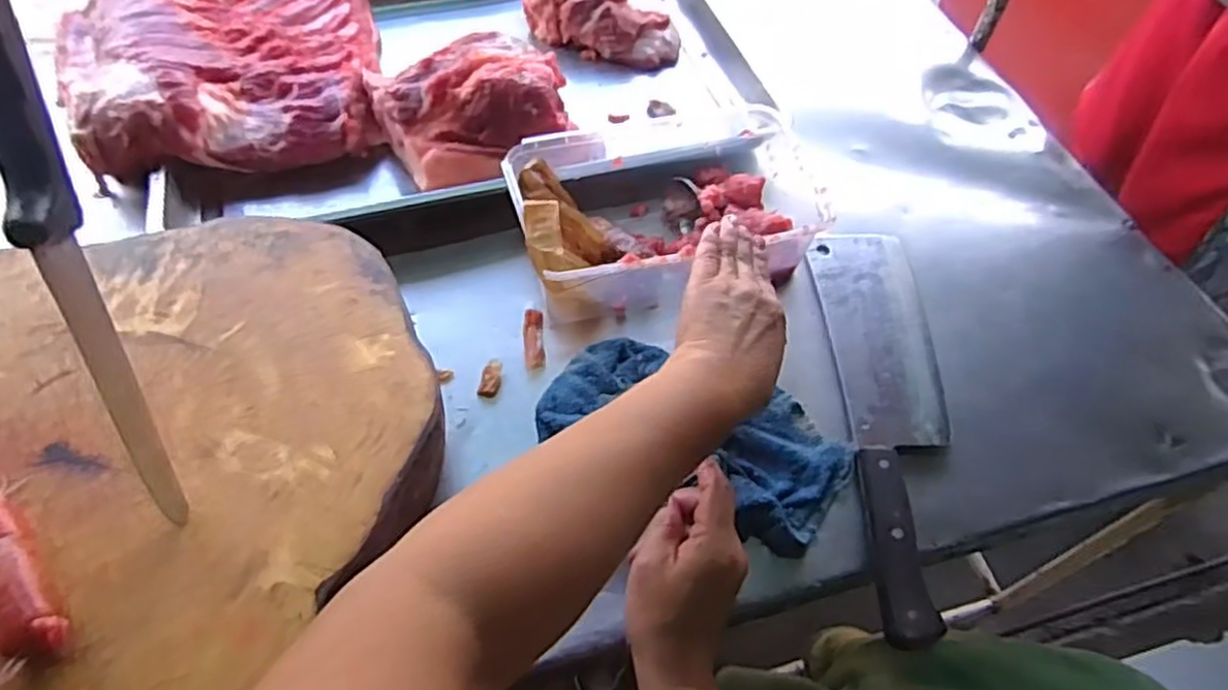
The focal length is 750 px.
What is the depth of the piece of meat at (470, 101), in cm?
70.9
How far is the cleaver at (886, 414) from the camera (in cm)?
59.2
